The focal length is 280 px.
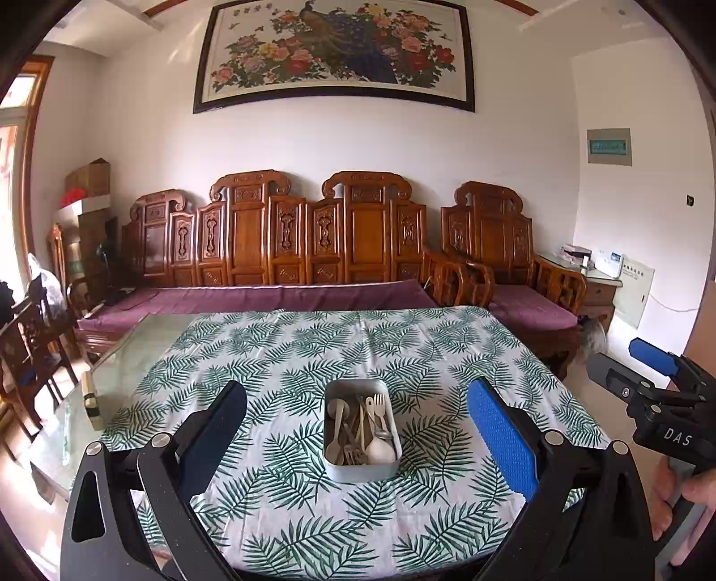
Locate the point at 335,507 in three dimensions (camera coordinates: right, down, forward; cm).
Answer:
(-3.2, 30.5, 33.0)

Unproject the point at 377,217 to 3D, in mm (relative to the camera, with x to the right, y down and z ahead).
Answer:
(113, -502, 1534)

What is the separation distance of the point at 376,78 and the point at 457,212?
0.994 meters

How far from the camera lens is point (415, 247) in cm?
157.7

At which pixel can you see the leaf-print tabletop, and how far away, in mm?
[448, 353], 725 mm

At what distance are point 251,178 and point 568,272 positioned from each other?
1941 mm

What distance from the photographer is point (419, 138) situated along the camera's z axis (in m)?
1.431

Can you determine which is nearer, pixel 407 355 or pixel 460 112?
pixel 407 355

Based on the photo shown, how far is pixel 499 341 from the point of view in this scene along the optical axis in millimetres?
785

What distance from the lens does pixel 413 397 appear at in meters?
0.568

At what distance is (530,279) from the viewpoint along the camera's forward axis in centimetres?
160.5

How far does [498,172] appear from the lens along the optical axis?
1515mm

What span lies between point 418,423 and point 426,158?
152.7cm

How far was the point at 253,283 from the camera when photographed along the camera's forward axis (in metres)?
1.549

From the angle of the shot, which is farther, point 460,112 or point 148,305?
point 460,112

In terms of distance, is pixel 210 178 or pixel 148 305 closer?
pixel 148 305

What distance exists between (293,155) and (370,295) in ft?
3.118

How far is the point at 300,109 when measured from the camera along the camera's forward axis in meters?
1.321
